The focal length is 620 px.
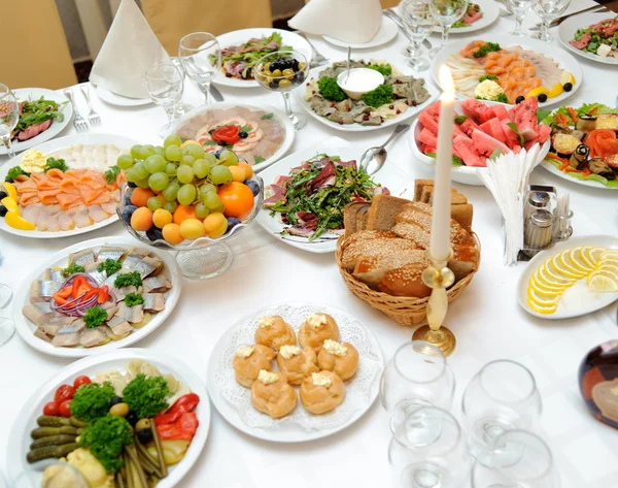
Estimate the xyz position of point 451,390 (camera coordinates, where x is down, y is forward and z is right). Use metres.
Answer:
(0.24, 1.04, 0.24)

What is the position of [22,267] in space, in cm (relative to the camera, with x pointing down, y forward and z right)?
(6, 157, -73)

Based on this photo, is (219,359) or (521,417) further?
(219,359)

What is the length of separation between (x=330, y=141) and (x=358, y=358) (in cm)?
79

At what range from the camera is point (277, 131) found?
1.89m

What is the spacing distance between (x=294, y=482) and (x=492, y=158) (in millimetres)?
946

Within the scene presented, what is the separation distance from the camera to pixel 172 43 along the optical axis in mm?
2910

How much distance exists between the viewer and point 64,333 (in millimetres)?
1338

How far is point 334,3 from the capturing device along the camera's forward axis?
2.07 m

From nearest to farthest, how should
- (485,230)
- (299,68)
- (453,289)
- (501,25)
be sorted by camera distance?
(453,289) < (485,230) < (299,68) < (501,25)

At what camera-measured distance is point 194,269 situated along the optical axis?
4.99 ft

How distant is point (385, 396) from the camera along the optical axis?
1.05 meters

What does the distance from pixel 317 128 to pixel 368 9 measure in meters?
0.51

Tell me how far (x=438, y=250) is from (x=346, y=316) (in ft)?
1.11

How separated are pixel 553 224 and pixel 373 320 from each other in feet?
1.59

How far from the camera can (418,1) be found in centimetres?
214

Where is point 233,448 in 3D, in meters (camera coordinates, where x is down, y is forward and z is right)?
(0.38, 1.14, -0.14)

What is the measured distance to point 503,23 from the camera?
2.39 m

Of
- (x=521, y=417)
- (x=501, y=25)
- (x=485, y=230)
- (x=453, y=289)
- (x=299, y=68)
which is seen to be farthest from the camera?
(x=501, y=25)

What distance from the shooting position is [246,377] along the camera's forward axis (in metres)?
1.19

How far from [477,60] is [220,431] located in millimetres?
1590

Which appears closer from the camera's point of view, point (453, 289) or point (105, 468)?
point (105, 468)

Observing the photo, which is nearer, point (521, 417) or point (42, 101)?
point (521, 417)
